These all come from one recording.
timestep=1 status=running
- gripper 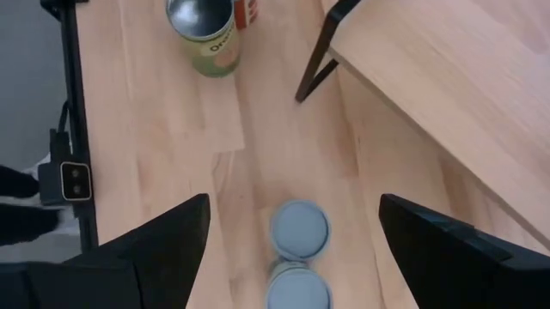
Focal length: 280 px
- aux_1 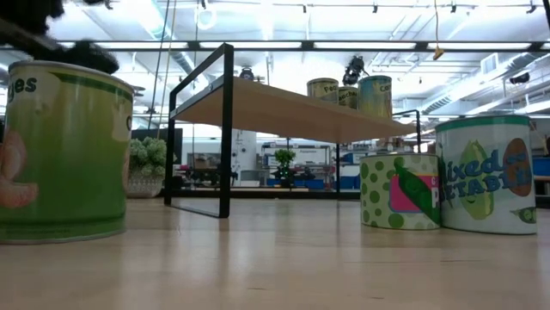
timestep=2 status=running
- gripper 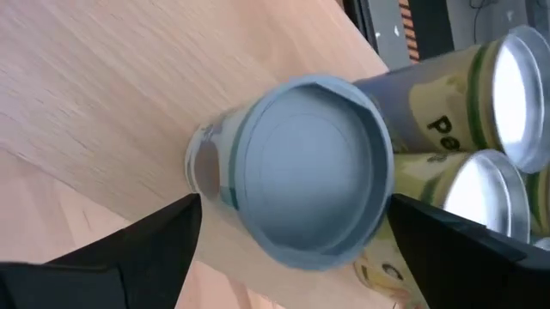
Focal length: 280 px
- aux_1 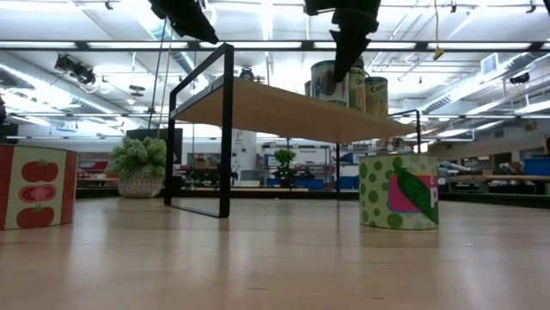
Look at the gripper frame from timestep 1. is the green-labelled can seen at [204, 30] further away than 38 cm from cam nope
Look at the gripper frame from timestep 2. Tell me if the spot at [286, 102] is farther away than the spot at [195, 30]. nope
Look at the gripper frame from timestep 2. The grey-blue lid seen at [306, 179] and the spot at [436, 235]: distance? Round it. 4 cm
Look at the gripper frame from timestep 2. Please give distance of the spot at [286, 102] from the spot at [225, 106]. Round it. 8 cm
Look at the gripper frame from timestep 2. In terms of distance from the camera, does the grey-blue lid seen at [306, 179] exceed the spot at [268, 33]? nope
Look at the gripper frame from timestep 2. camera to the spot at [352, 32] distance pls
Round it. 21 cm
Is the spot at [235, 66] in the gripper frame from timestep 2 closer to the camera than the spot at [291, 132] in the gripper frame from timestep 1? yep
